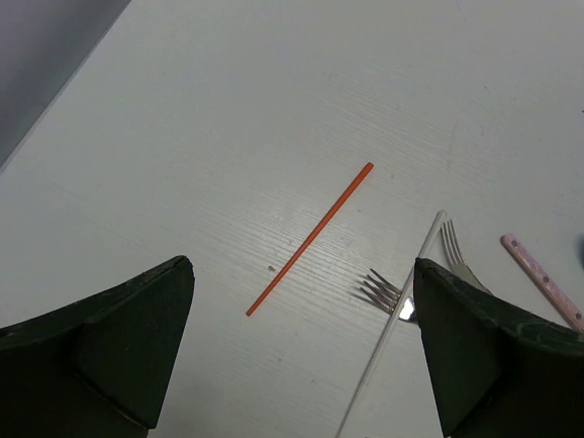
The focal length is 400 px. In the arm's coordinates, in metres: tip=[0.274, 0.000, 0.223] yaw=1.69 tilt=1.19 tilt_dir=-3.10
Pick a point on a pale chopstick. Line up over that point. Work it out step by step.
Pale chopstick: at (389, 329)
Where the gripper would land: (263, 309)
Gap right in the image ≈ 0.115 m
Gap up in the image ≈ -0.016 m
Image right, in the arm's axes = (cos(yaw), sin(yaw)) = (cos(1.69), sin(1.69)) = (-0.119, 0.993)
Image up, in the arm's axes = (-sin(yaw), cos(yaw)) = (-0.993, -0.119)
Move = gap right × image right + gap up × image up = 0.115 × (-0.119, 0.993) + (-0.016) × (-0.993, -0.119) = (0.002, 0.116) m
Goal = tip + move = (0.274, 0.000) + (0.002, 0.116) = (0.276, 0.116) m
Distance to move = √(0.002² + 0.116²) = 0.116 m
Already lined up (within 0.02 m)? 0.116 ≥ 0.02, so no
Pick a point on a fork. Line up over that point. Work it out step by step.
Fork: at (384, 292)
Where the gripper would land: (263, 309)
Gap right in the image ≈ 0.112 m
Gap up in the image ≈ 0.018 m
Image right, in the arm's axes = (cos(yaw), sin(yaw)) = (cos(1.69), sin(1.69)) = (-0.119, 0.993)
Image up, in the arm's axes = (-sin(yaw), cos(yaw)) = (-0.993, -0.119)
Move = gap right × image right + gap up × image up = 0.112 × (-0.119, 0.993) + 0.018 × (-0.993, -0.119) = (-0.031, 0.109) m
Goal = tip + move = (0.274, 0.000) + (-0.031, 0.109) = (0.243, 0.109) m
Distance to move = √((-0.031)² + 0.109²) = 0.113 m
Already lined up (within 0.02 m)? 0.113 ≥ 0.02, so no
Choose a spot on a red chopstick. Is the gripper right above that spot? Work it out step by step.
Red chopstick: at (309, 239)
Where the gripper would land: (263, 309)
Gap right in the image ≈ 0.040 m
Gap up in the image ≈ 0.066 m
Image right, in the arm's axes = (cos(yaw), sin(yaw)) = (cos(1.69), sin(1.69)) = (-0.119, 0.993)
Image up, in the arm's axes = (-sin(yaw), cos(yaw)) = (-0.993, -0.119)
Move = gap right × image right + gap up × image up = 0.040 × (-0.119, 0.993) + 0.066 × (-0.993, -0.119) = (-0.070, 0.032) m
Goal = tip + move = (0.274, 0.000) + (-0.070, 0.032) = (0.204, 0.032) m
Distance to move = √((-0.070)² + 0.032²) = 0.077 m
Lined up (within 0.02 m)? 0.077 ≥ 0.02, so no
